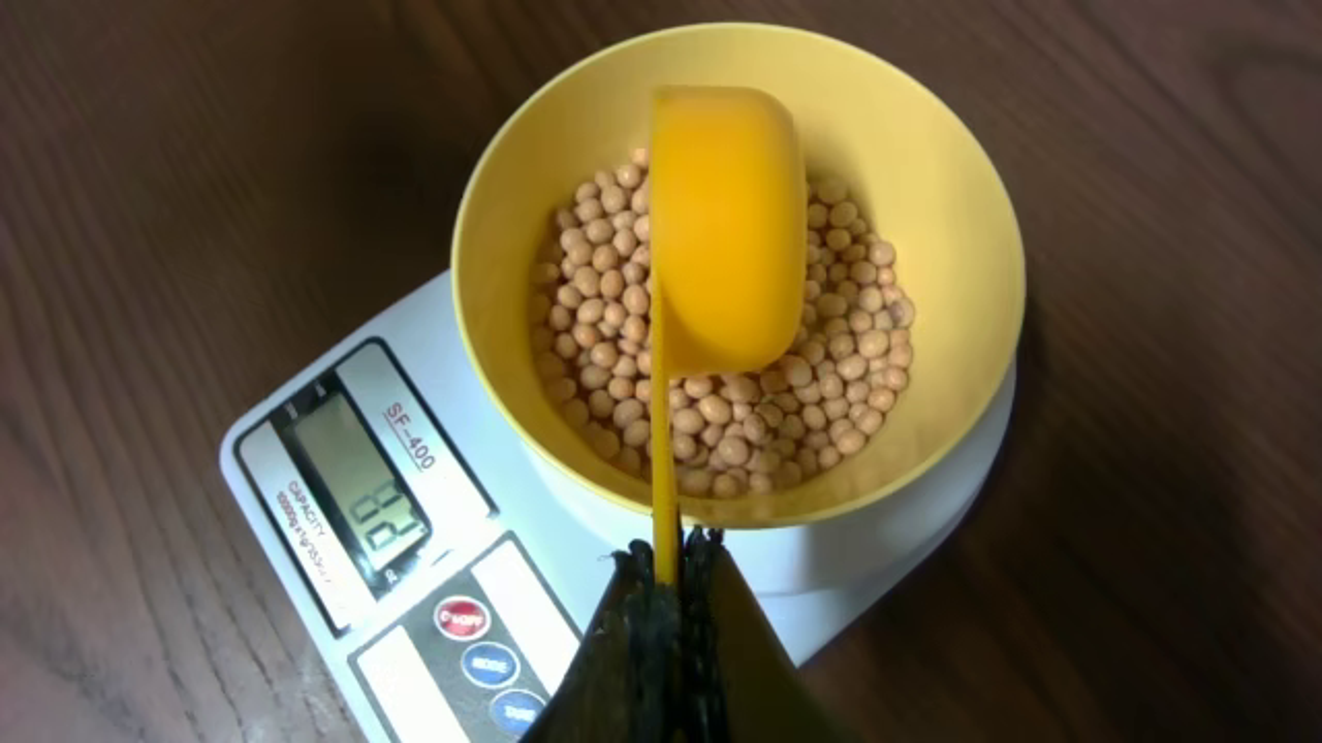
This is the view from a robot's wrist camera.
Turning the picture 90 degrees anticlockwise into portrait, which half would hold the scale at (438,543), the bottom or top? bottom
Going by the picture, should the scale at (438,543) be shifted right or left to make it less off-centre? right
